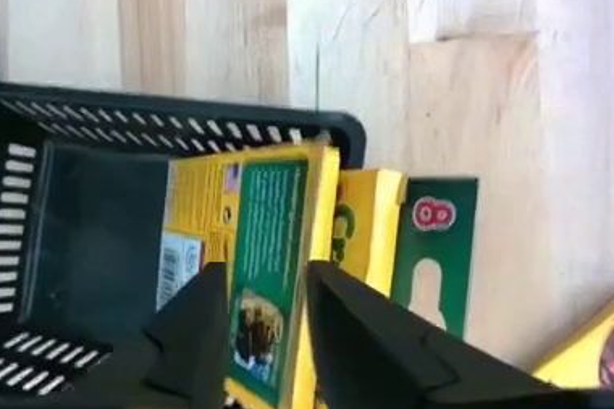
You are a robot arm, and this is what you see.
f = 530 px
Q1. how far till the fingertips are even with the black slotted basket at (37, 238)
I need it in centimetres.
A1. Moving straight along its axis, the tool tip reaches the level of the black slotted basket at (37, 238) after 12.3 centimetres.

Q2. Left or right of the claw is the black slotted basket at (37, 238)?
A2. Aligning the TCP with the black slotted basket at (37, 238) requires a shift to the left.

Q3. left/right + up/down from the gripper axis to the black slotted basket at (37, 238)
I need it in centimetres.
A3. Aligning the claw with the black slotted basket at (37, 238) in the gripper frame takes 9.8 centimetres left and 4.3 centimetres down.

